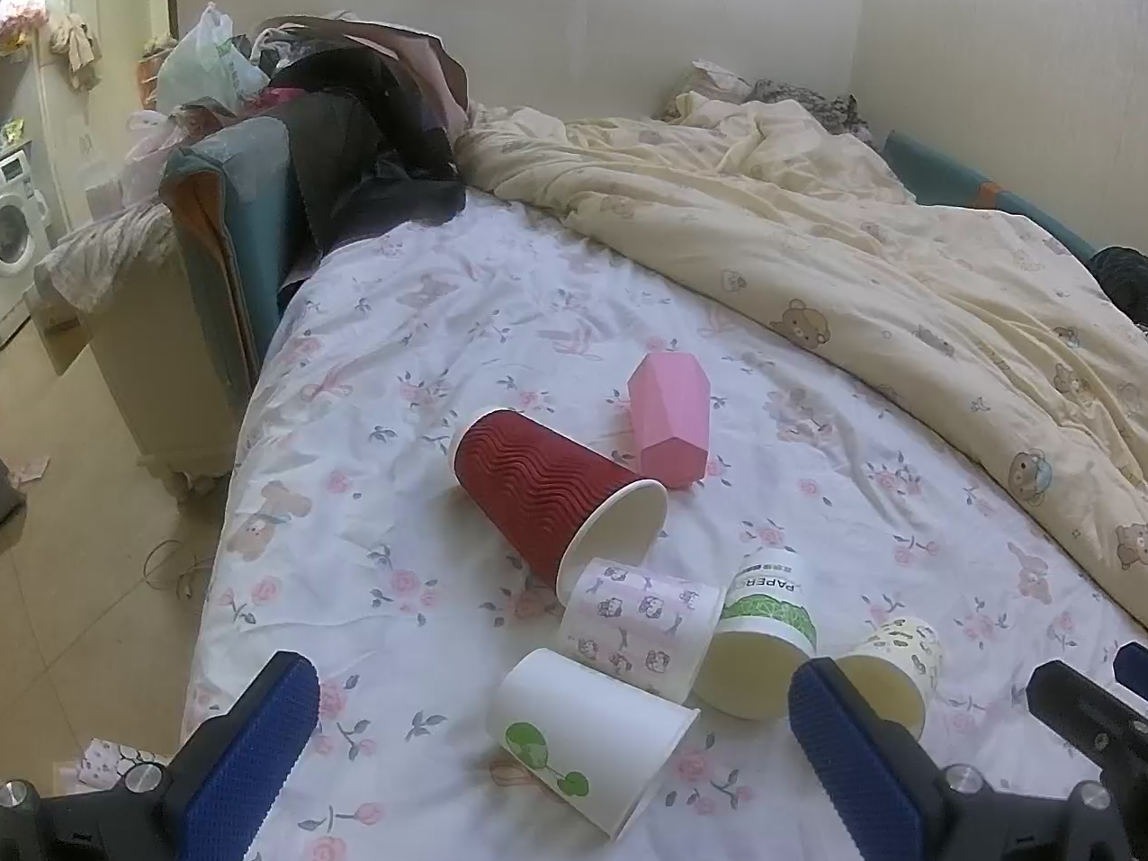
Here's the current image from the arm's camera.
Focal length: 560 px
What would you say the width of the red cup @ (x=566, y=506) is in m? 0.071 metres
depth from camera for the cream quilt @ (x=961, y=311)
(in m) 0.551 metres
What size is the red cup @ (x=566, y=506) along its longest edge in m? 0.135 metres
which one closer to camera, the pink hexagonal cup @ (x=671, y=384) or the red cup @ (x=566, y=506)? the red cup
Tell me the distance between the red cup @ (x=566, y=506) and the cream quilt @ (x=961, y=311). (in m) 0.645 metres
